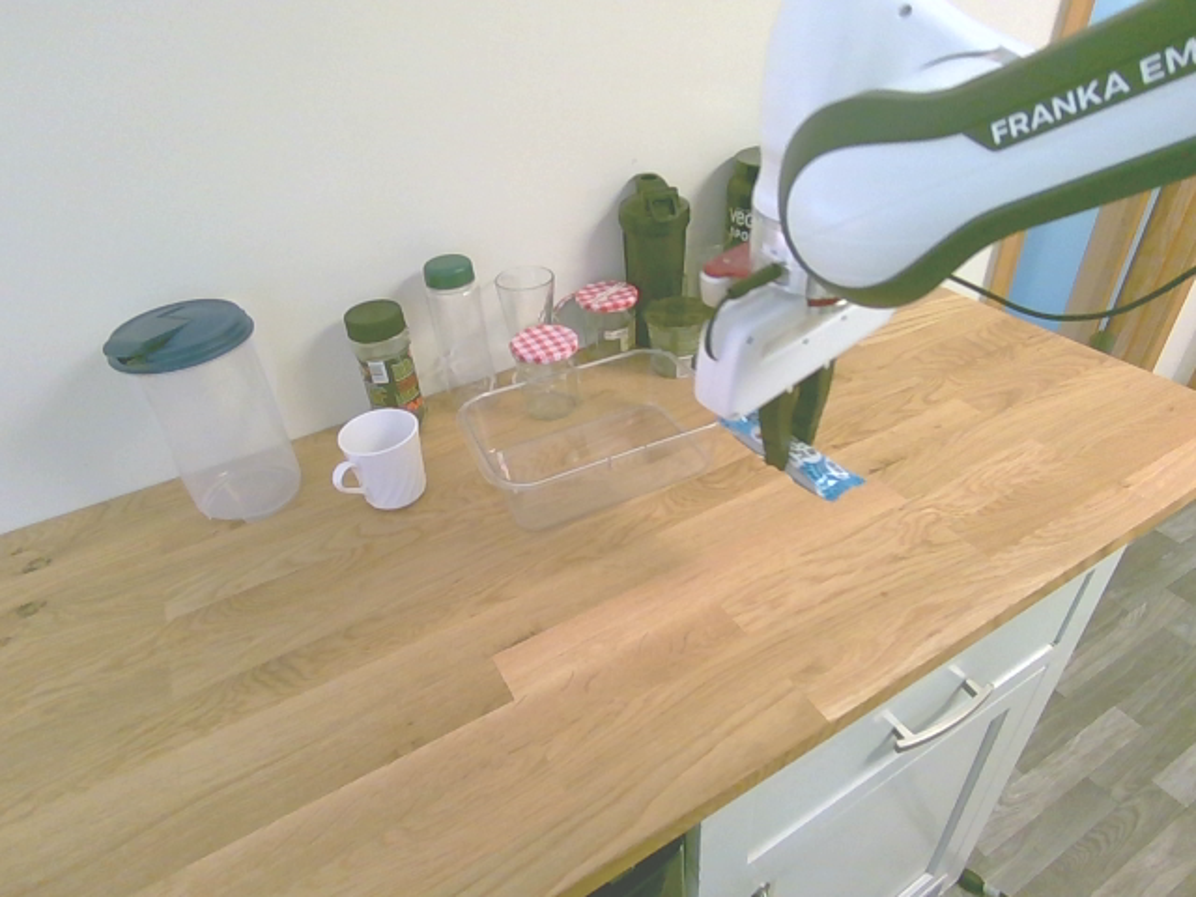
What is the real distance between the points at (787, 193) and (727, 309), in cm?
12.0
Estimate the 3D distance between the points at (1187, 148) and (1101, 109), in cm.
3.0
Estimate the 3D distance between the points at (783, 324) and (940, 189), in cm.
18.9
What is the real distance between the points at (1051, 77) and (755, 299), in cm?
22.6
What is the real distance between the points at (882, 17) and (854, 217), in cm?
13.4
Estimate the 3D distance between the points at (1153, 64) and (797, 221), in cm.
14.0
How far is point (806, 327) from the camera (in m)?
0.513
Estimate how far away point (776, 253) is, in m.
0.472
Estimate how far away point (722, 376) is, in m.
0.484
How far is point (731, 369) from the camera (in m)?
0.477
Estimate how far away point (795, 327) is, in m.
0.504
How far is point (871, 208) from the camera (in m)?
0.318
